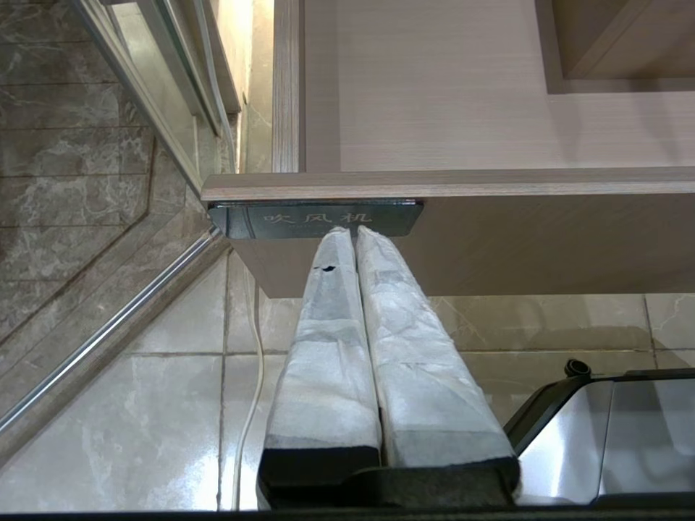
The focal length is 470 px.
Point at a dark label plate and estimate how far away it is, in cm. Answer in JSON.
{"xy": [264, 219], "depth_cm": 22.7}
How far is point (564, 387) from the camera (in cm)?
39.6
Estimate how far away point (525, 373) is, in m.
0.619
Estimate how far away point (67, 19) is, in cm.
70.4
